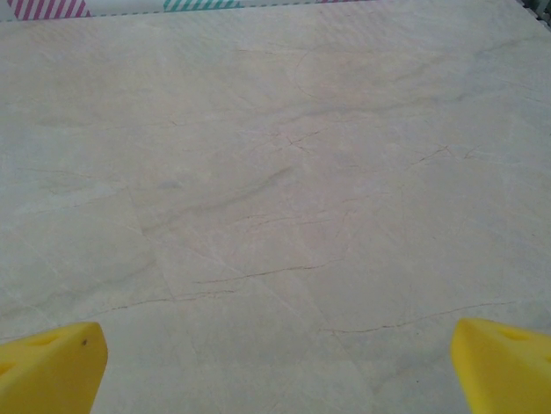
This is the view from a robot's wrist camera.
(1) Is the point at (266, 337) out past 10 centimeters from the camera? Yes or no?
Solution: yes
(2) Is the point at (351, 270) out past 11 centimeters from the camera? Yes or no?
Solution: yes
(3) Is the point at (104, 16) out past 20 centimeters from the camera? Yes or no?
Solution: yes
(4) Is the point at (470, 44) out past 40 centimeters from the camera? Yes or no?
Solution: no
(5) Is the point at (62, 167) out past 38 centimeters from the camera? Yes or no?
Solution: no
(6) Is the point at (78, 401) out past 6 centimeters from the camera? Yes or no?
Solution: yes
